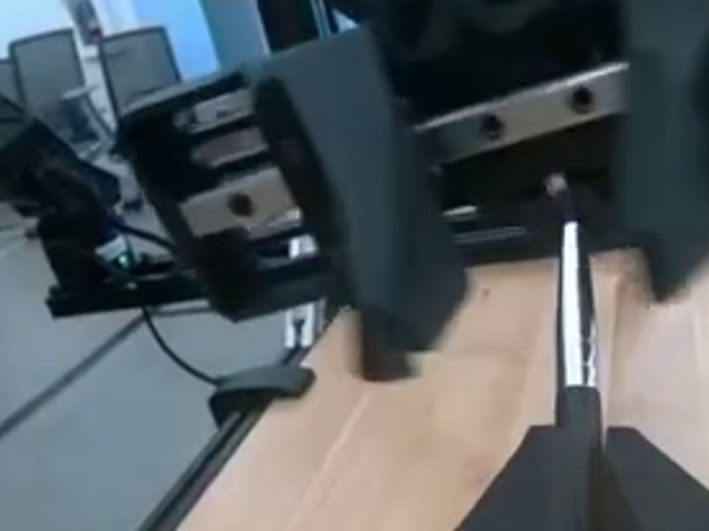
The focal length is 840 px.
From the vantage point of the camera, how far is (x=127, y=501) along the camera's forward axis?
6.777 ft

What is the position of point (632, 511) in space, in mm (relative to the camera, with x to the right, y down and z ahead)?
(27, 24, 76)

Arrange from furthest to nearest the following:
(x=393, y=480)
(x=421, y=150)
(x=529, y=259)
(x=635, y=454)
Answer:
(x=529, y=259)
(x=393, y=480)
(x=421, y=150)
(x=635, y=454)

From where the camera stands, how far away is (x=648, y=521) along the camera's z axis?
7.3 cm

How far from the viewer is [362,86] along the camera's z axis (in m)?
0.157

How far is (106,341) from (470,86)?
123.37 inches

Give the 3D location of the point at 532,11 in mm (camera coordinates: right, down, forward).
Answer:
(36, -50, 166)

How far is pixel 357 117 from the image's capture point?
5.94 inches

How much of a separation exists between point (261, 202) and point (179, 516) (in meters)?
0.272

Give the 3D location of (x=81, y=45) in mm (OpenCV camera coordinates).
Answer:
(-1428, -1174, 4899)

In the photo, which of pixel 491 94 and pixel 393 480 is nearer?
pixel 491 94

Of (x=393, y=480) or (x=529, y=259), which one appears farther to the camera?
(x=529, y=259)

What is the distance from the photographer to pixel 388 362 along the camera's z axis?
0.121m

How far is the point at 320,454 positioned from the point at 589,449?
34.1 cm

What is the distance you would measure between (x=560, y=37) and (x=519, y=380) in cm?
29.8

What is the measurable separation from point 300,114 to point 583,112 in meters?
0.055

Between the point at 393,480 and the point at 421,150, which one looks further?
the point at 393,480

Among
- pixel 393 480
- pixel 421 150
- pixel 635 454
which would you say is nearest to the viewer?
pixel 635 454

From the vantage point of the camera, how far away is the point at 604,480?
0.086m

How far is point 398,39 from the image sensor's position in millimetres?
177

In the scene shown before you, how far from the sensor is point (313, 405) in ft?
1.561

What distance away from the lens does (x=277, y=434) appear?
458mm
